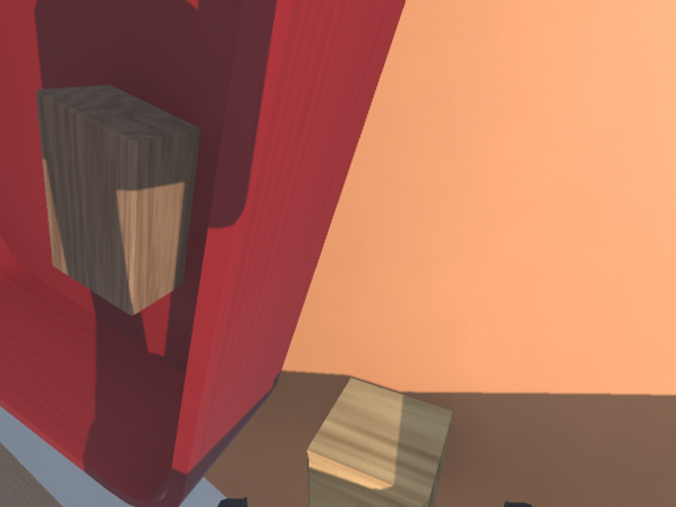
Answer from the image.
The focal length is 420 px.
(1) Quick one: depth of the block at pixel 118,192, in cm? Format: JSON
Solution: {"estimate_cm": 10.5}
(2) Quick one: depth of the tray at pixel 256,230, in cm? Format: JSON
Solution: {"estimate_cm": 7.3}
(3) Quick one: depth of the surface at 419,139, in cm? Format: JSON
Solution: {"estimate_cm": 9.4}
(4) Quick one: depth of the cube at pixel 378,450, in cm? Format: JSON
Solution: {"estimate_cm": 10.7}
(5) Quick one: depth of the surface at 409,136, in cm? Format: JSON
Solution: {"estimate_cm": 9.5}
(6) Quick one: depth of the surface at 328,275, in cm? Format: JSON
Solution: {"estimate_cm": 12.0}
